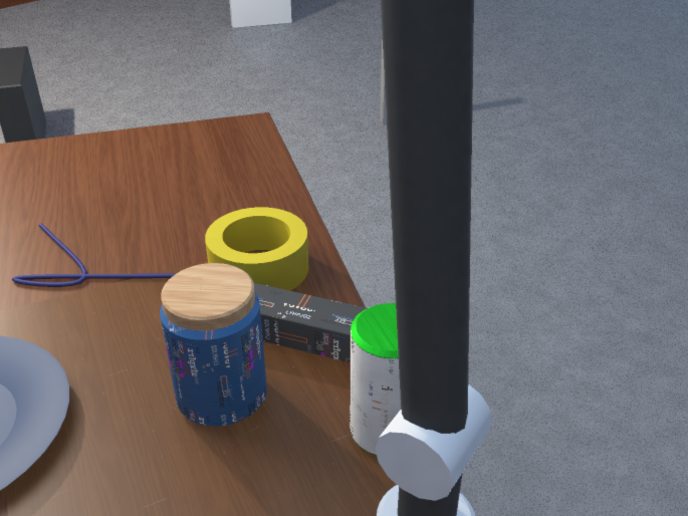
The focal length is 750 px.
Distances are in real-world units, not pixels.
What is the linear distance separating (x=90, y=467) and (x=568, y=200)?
5.839 feet

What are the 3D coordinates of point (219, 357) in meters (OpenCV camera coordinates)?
(-0.102, 0.082, 0.619)

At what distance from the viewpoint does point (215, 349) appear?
0.61 m

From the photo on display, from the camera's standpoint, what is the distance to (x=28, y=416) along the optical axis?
0.67 metres

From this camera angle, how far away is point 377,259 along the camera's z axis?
1.92 meters

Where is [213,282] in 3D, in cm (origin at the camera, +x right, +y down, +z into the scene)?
(-11.0, 2.1, 63.5)

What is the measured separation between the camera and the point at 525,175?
2275mm

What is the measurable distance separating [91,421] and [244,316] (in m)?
0.18

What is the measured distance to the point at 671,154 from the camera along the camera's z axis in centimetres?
238.8

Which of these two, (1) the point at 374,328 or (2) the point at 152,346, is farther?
(2) the point at 152,346

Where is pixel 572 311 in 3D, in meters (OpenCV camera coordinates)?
(0.535, 0.125, 1.745)

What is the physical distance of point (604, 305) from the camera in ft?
5.78

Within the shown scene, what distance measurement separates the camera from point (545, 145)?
2439mm

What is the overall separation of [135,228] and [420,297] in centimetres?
60.3

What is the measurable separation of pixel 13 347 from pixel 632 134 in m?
2.25

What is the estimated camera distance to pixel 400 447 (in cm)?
48.0

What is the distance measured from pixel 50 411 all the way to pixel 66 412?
18 mm

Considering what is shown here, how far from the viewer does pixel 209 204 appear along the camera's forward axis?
983 millimetres

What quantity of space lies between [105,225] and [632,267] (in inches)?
54.97
